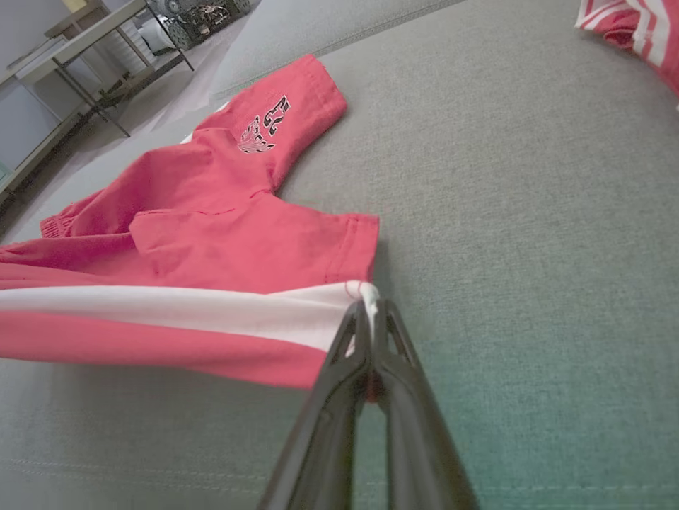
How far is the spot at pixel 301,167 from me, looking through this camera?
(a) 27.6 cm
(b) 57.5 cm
(a)
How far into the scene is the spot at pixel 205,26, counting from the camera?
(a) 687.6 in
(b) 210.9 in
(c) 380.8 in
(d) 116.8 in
(d)
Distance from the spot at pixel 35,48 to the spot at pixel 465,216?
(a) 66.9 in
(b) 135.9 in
(b)
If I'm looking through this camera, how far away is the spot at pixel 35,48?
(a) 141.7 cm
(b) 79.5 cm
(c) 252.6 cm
(c)
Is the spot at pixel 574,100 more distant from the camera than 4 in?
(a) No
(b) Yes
(b)
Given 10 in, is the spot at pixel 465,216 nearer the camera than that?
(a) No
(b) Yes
(b)
